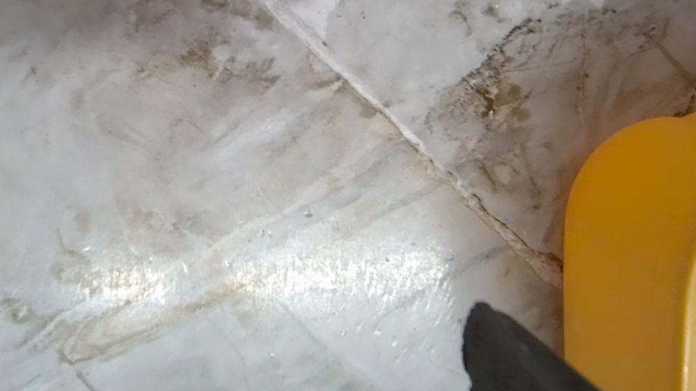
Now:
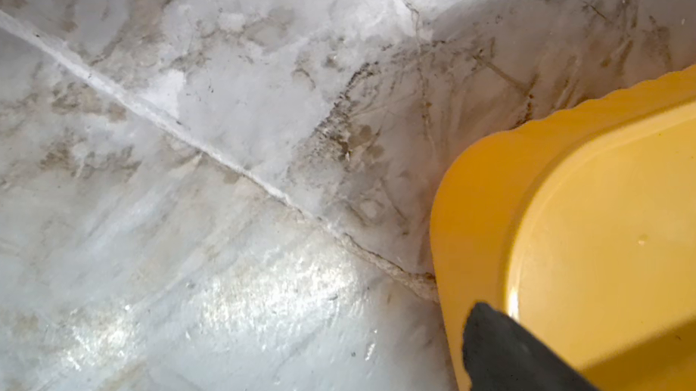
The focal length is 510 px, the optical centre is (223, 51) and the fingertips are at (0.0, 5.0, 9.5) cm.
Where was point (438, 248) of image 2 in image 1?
[572, 230]
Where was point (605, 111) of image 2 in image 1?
out of view
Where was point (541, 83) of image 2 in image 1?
out of view
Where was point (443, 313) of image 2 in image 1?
[564, 299]
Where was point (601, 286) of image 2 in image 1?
out of view
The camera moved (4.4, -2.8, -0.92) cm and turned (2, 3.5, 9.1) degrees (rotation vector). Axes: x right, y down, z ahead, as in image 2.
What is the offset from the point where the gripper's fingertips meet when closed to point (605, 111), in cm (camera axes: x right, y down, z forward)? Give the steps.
Same point in image 1: out of view, so can't triangulate
Estimated depth: about 19.6 cm
Right of the camera: about 14.7 cm
Down from the camera: about 2.1 cm
From the fingertips = (right, down, depth) - fingertips = (14.7, 2.1, 19.6) - (0.0, 5.0, 9.5) = (14.7, -2.9, 10.1) cm
Would the fingertips close on that exact spot? no
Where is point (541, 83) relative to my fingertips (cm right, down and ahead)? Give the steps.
Same point in image 1: out of view, so can't triangulate
Estimated depth: about 23.6 cm
Right of the camera: about 14.7 cm
Down from the camera: about 1.3 cm
From the fingertips = (right, down, depth) - fingertips = (14.7, 1.3, 23.6) - (0.0, 5.0, 9.5) = (14.7, -3.7, 14.1) cm
Would the fingertips close on that exact spot? no
